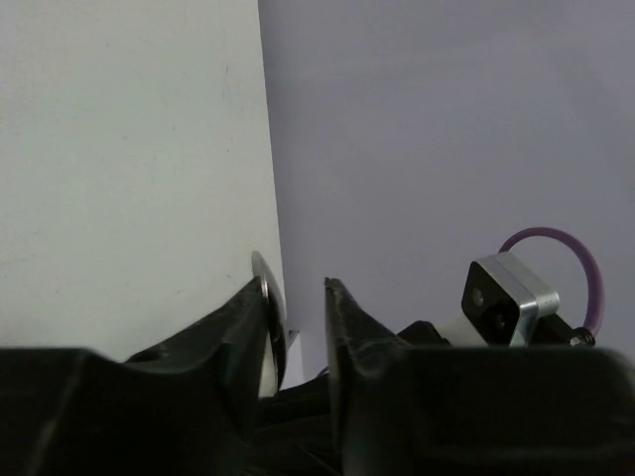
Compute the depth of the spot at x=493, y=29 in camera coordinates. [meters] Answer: ~0.641 meters
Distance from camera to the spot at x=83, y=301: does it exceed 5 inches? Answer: Yes
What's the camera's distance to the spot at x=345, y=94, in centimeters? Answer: ~70.3 centimeters
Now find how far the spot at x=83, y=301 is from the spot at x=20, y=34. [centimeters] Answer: ~16.5 centimeters
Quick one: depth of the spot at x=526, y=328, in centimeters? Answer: ~18.9 centimeters
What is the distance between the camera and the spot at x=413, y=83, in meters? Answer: ~0.679 meters
